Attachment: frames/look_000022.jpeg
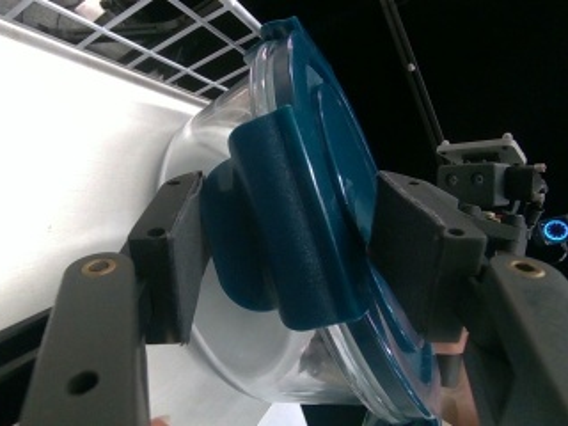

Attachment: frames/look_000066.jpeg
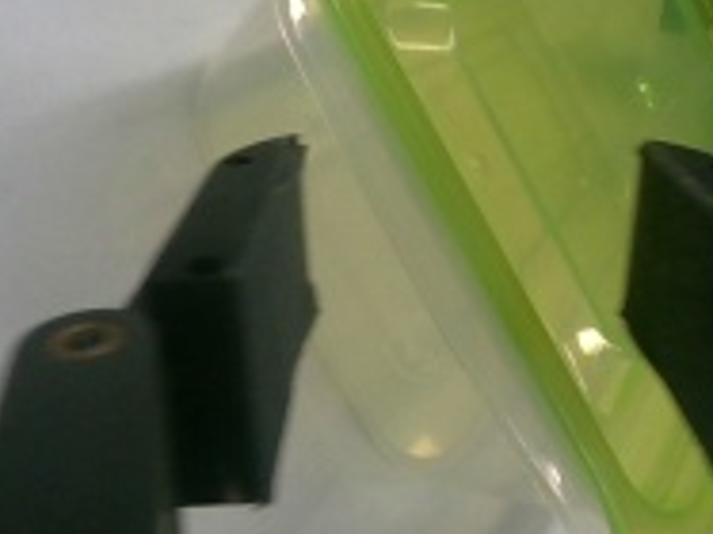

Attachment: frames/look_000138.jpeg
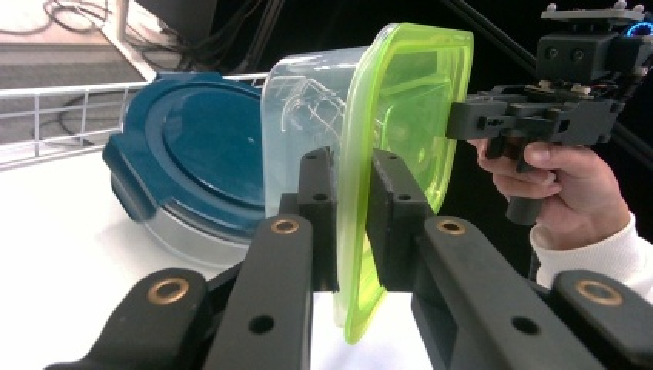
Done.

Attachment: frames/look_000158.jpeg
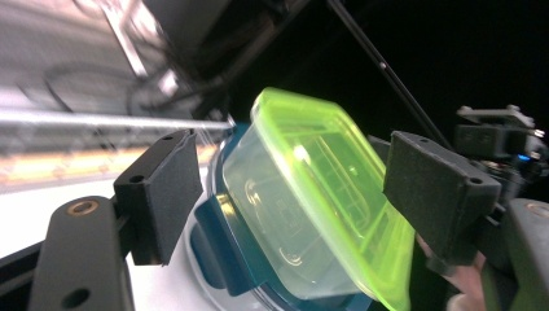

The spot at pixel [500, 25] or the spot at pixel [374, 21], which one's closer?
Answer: The spot at pixel [500, 25] is nearer the lens.
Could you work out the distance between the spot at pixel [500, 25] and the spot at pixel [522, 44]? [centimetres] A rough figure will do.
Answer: 10 cm
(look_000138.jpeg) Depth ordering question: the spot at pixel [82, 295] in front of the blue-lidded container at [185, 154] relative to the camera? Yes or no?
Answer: no
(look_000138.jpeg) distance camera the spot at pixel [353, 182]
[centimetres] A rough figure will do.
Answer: Roughly 10 cm.
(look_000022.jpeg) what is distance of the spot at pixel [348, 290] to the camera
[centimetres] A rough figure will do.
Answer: Close to 10 cm.
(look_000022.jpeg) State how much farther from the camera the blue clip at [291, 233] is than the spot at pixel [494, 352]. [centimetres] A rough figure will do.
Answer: It's 3 cm deeper.
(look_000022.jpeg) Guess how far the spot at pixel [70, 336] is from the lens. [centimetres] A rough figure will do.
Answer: 5 cm.
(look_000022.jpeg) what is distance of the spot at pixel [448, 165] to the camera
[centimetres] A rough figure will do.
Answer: It's 28 cm away.
